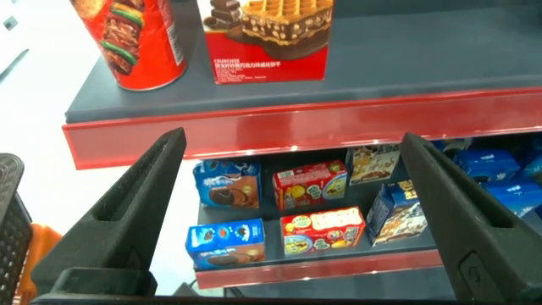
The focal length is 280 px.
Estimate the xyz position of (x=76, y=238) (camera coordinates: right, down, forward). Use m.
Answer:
(-0.052, 0.022, 0.073)

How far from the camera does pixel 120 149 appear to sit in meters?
0.229

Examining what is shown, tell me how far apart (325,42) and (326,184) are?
1.283 ft

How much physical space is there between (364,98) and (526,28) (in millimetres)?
223

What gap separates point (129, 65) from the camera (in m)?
0.221

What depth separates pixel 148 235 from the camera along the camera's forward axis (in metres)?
0.091

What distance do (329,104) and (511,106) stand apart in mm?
162

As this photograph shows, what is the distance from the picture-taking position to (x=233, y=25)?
201mm

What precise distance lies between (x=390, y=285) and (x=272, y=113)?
684mm

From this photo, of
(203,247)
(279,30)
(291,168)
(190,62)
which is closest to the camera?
(279,30)

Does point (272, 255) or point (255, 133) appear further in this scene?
point (272, 255)

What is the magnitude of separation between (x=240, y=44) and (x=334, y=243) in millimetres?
424

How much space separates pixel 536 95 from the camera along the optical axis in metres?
0.235

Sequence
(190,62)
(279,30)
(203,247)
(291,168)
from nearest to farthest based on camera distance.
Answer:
(279,30) < (190,62) < (203,247) < (291,168)

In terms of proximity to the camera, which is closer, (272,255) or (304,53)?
(304,53)

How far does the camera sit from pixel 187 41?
0.942 feet

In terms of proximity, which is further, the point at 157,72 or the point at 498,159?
the point at 498,159

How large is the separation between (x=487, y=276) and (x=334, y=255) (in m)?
0.489

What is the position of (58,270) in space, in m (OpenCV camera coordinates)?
(-0.051, 0.028, 0.066)

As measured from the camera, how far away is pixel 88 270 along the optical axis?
6.4 cm

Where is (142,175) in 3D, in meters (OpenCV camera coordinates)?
(-0.045, 0.007, 0.097)

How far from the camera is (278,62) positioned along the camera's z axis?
0.225 metres

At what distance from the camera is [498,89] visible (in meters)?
0.234
